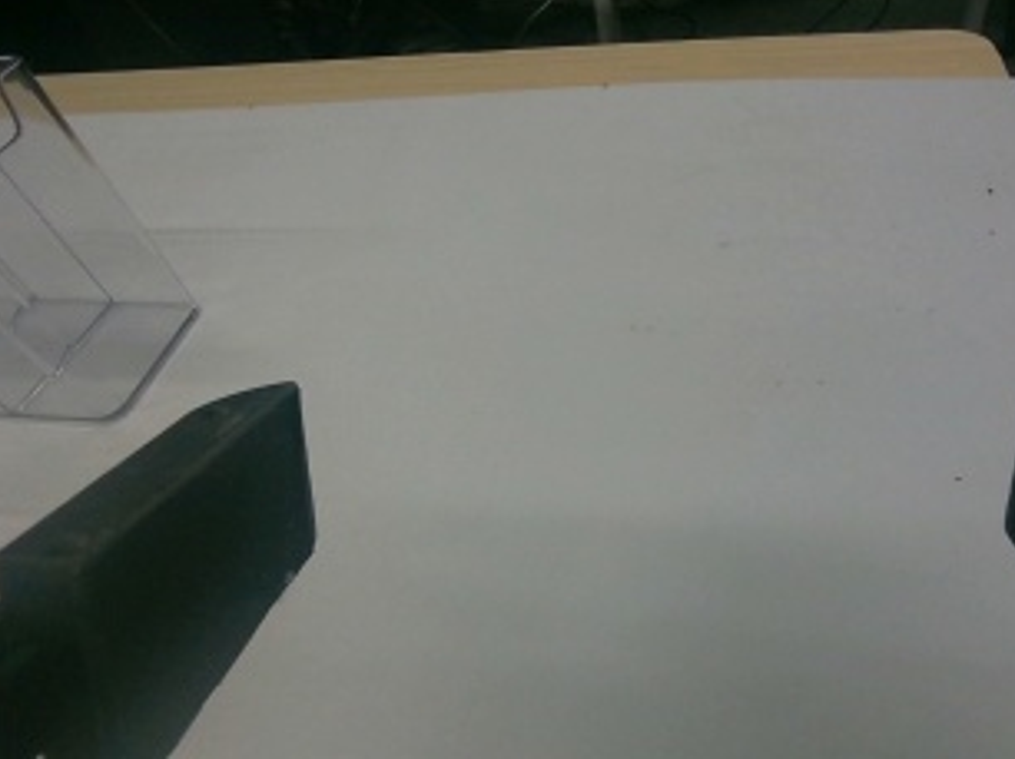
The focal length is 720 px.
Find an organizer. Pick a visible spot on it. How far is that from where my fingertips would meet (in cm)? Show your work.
Where the fingertips would meet: pixel (646, 402), depth ≈ 11.2 cm
Organizer: pixel (41, 303), depth ≈ 24.1 cm
Forward = object depth - fingertip depth = 24.1 - 11.2 = 12.9 cm
Right of the fingertips ≈ -19.3 cm
Down from the fingertips ≈ -2.6 cm
Total distance = √(forward² + right² + down²) = √(12.9² + (-19.3)² + (-2.6)²) = 23.4 cm
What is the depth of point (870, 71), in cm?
36.5
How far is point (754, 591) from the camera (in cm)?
17.8
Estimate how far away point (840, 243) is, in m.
0.257
